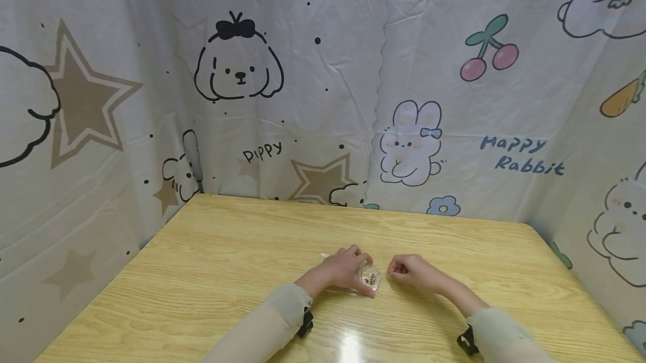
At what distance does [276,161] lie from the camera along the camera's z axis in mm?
684

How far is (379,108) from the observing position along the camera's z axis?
1.952ft

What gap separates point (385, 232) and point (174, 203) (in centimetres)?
58.8

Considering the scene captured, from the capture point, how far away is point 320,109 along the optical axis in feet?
1.92

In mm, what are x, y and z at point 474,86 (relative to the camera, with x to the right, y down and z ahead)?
(337, -237, 554)

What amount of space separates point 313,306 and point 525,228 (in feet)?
2.05

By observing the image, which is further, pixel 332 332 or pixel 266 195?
pixel 266 195

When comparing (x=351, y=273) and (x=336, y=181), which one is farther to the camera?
(x=336, y=181)

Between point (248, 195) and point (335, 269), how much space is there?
416mm

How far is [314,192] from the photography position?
733 mm

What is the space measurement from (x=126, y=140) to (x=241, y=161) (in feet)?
0.90

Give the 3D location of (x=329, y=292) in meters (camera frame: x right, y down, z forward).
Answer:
(0.013, 0.253, 0.511)

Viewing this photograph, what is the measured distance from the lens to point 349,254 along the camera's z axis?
53.8 centimetres

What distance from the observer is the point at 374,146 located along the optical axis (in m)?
0.65

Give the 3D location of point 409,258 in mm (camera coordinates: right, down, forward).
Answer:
(167, 164, 484)

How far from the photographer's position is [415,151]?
65.3cm

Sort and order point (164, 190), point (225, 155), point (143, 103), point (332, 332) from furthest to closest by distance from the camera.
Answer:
point (225, 155) → point (164, 190) → point (143, 103) → point (332, 332)

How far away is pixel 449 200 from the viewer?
709mm

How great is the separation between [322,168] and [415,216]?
31.3cm

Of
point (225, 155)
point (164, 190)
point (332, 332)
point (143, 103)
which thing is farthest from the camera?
point (225, 155)

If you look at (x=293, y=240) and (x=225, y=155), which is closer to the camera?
(x=293, y=240)

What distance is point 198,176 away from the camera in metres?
0.77

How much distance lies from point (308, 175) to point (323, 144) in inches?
4.52
